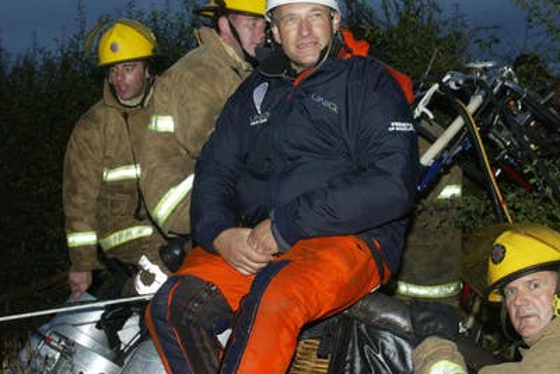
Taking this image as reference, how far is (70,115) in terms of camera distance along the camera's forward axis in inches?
332

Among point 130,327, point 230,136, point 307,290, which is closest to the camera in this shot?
point 307,290

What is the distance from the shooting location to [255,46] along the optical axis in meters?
4.59

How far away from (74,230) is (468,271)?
3.12 m

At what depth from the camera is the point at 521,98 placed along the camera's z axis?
4.02 m

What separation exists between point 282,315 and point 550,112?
180cm

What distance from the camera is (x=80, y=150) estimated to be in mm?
5865

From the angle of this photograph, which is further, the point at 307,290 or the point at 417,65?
the point at 417,65

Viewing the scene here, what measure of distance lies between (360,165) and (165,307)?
2.98 ft

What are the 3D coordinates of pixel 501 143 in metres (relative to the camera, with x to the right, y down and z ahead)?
(1.04, -0.20, 4.11)

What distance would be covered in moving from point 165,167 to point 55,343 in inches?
40.6

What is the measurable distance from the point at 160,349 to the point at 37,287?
16.8ft

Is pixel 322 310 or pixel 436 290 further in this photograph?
pixel 436 290

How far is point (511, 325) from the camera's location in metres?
3.28

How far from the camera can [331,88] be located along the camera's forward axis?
348cm

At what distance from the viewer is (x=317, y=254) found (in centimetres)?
314

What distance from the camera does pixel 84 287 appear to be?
19.3 feet

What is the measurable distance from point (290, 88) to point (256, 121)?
199 mm

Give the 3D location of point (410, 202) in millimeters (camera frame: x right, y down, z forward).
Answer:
(495, 58, 3329)

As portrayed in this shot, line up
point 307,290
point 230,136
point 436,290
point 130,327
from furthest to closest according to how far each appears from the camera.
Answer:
point 436,290
point 130,327
point 230,136
point 307,290

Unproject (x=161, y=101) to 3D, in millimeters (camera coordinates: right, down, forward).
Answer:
(-623, -450, 4670)

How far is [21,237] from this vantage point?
847 cm

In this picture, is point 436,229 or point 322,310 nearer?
point 322,310
